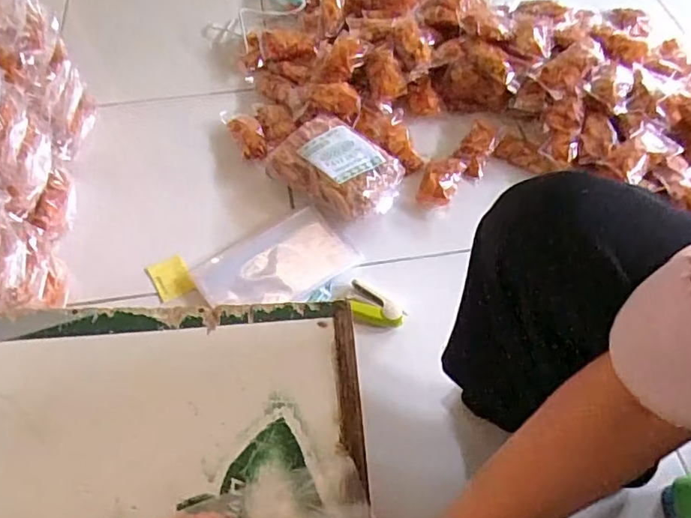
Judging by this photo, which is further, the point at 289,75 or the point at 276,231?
the point at 289,75

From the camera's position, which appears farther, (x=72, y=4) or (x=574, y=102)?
(x=72, y=4)

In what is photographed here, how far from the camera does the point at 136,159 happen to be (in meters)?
0.96

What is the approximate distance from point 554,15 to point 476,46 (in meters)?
0.17

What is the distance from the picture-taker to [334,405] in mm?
517

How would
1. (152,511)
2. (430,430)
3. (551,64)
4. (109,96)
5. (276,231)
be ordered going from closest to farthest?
1. (152,511)
2. (430,430)
3. (276,231)
4. (551,64)
5. (109,96)

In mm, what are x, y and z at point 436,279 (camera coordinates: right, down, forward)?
(125, 29, 774)

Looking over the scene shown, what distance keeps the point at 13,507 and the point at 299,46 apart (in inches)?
33.07

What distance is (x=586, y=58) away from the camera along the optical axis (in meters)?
0.91

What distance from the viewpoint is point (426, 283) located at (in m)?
0.77

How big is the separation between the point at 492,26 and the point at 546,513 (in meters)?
0.84

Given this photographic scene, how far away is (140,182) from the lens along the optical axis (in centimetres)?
99.5

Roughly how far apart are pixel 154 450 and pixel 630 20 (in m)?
1.05

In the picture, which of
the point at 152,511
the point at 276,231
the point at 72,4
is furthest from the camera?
the point at 72,4

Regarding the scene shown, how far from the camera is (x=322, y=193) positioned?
81.3cm

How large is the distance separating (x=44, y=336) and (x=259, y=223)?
377 millimetres

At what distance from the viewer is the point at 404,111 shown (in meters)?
0.92

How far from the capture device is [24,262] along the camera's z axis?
653mm

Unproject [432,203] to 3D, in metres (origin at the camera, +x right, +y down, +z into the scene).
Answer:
(0.131, -0.084, 0.844)

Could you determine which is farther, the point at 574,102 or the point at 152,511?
the point at 574,102

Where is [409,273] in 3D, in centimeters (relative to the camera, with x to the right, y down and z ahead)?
(8.9, 2.0, 78.4)

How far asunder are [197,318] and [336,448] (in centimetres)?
18.4

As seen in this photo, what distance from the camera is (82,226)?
3.275 ft
